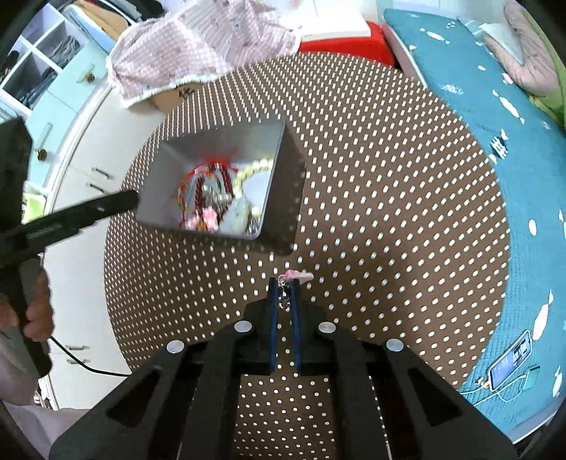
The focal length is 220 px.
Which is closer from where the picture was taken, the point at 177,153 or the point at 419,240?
the point at 419,240

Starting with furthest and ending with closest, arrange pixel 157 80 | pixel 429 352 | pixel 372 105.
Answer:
1. pixel 157 80
2. pixel 372 105
3. pixel 429 352

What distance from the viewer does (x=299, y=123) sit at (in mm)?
224

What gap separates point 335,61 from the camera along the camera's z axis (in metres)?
0.240

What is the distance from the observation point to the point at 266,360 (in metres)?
0.067

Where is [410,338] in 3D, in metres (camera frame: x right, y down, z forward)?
(0.101, 0.085, 0.136)

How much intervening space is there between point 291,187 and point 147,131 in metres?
1.074

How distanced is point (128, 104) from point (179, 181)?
0.921 metres

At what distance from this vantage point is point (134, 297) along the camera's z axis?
0.777 feet

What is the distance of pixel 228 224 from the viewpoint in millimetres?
204

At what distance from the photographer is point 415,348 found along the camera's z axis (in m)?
0.132

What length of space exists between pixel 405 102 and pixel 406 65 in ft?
2.645

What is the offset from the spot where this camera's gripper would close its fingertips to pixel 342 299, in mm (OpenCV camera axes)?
(47, 18, 35)

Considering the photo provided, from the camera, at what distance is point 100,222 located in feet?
2.206

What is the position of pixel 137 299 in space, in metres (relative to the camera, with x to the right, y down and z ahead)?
(-0.193, 0.092, 0.235)

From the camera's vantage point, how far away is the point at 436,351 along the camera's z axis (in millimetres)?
124

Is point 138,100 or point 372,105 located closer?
point 372,105

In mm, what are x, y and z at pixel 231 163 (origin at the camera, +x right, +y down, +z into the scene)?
(-57, -75, 230)

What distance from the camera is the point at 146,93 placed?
72.8 centimetres

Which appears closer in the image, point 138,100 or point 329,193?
point 329,193

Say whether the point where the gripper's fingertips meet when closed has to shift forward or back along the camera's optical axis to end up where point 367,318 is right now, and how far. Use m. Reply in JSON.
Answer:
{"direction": "forward", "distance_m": 0.024}

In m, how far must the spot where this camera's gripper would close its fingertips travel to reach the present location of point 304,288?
0.051

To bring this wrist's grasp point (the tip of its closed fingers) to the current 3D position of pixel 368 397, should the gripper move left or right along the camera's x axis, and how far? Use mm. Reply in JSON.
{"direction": "right", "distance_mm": 23}

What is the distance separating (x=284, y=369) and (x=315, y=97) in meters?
0.292

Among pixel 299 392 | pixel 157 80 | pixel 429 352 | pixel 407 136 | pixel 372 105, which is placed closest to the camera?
pixel 429 352

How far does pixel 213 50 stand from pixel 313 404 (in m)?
0.919
